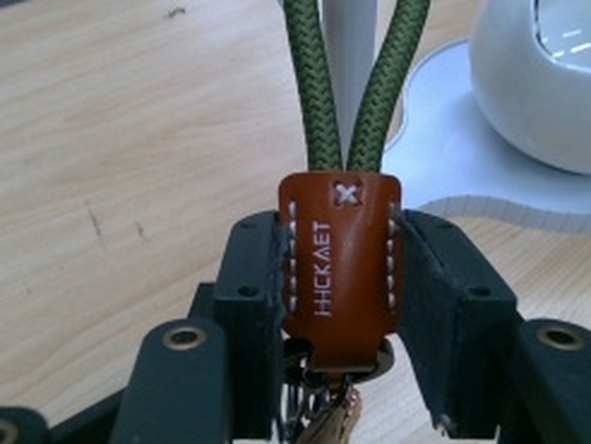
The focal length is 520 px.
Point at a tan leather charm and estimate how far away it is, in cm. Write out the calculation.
Location: (339, 207)
Opposite edges: (339, 171), (339, 370)
Size in pixels = 370 - 171 = 199 px
Real size: about 3.6 cm
Distance from the camera = focal length * real size / size in pixels = 520 * 3.6 / 199 = 9.4 cm
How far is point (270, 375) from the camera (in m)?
0.078
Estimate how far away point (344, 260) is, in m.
0.095
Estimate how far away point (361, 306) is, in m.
0.095
